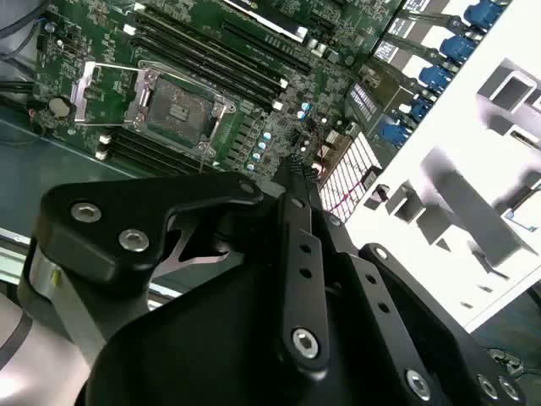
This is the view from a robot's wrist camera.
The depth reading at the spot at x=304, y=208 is 118 mm.
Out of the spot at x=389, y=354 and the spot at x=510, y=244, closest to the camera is the spot at x=389, y=354.
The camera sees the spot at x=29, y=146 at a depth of 341 mm.
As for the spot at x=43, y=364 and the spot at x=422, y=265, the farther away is the spot at x=422, y=265.
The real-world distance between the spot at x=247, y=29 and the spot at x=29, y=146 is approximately 251 mm.
